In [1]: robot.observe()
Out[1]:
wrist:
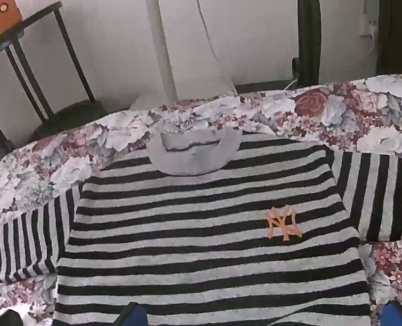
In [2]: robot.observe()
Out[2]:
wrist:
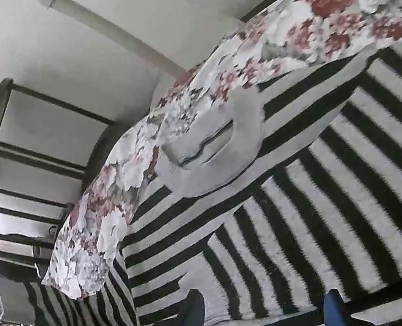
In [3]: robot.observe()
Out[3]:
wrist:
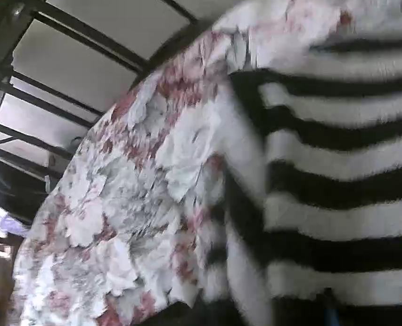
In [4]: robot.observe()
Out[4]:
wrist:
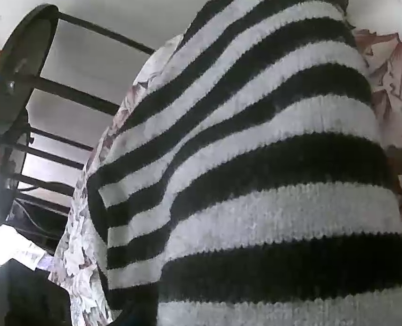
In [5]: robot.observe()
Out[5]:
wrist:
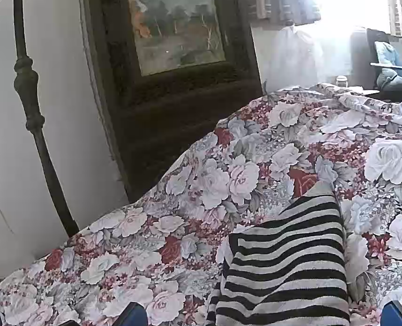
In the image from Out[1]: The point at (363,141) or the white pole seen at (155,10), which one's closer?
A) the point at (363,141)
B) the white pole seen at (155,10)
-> A) the point at (363,141)
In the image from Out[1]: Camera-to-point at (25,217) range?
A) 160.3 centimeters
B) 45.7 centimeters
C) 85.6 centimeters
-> B) 45.7 centimeters
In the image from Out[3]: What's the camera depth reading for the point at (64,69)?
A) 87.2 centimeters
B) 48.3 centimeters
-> A) 87.2 centimeters
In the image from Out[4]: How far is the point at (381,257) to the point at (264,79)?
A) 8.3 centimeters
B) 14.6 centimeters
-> A) 8.3 centimeters
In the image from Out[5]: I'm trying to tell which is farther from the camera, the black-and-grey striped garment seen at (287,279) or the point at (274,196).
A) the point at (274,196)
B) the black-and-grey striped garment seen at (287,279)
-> A) the point at (274,196)
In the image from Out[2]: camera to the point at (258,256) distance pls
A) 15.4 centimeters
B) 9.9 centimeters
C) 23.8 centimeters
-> C) 23.8 centimeters
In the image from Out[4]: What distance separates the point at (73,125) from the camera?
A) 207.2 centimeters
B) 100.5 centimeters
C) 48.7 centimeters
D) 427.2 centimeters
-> B) 100.5 centimeters
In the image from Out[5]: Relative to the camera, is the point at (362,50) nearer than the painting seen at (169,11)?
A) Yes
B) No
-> B) No
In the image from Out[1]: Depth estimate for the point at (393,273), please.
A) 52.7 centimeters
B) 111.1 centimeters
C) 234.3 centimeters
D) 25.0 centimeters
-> D) 25.0 centimeters
